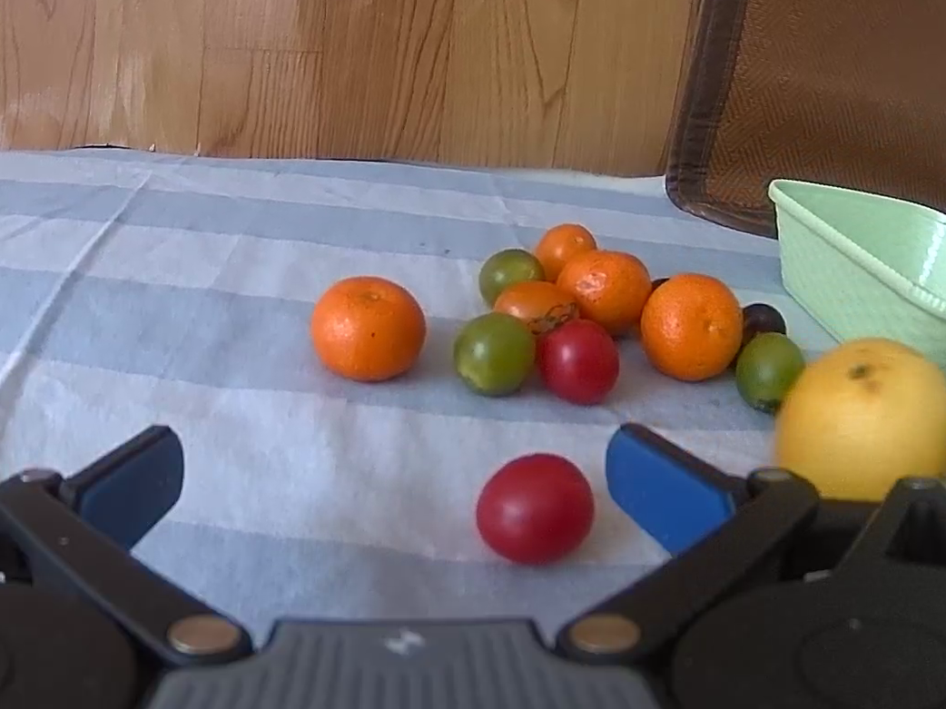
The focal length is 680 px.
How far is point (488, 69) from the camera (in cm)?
47.4
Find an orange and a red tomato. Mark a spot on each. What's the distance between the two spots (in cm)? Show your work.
Orange: at (369, 329), depth ≈ 22.0 cm
Red tomato: at (535, 508), depth ≈ 15.6 cm
Offset across the image ≈ 5.9 cm
Depth offset = 22.0 - 15.6 = 6.4 cm
Straight-line distance = sqrt(offset across the image^2 + depth offset^2) = sqrt(5.9^2 + 6.4^2) = 8.7 cm
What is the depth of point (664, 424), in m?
0.222
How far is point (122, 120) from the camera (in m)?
0.469
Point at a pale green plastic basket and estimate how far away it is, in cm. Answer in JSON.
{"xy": [873, 267], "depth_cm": 24.0}
